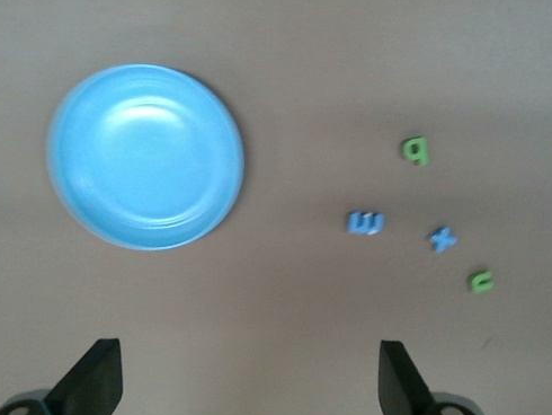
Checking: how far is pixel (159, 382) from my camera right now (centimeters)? roughly 57.1 cm
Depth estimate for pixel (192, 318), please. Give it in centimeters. roughly 54.5 cm
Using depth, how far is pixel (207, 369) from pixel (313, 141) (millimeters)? roughly 321 mm
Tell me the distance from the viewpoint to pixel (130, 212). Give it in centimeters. roughly 49.3 cm
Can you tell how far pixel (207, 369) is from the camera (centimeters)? roughly 56.7 cm
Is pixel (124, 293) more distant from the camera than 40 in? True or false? false
